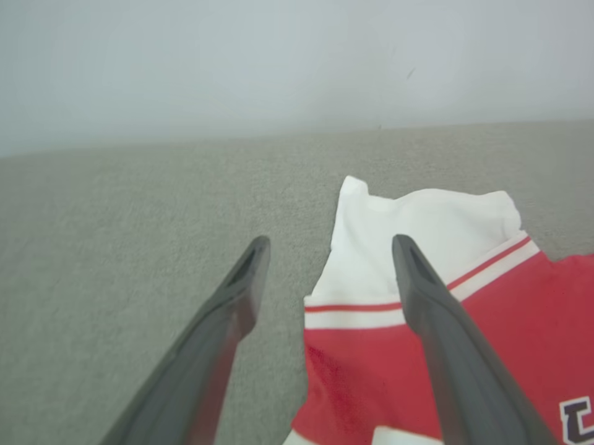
Question: Which would the camera see as farther away: the surface at (73, 141) or the surface at (8, 237)?
1) the surface at (73, 141)
2) the surface at (8, 237)
Answer: 1

Question: Depth to the surface at (187, 269), please.
1) 7.9in
2) 27.4in
3) 14.7in
Answer: 1

Question: Compute the depth of the surface at (331, 141) in camera coordinates.
1) 12.3in
2) 43.2in
3) 23.0in
4) 81.2in
Answer: 1

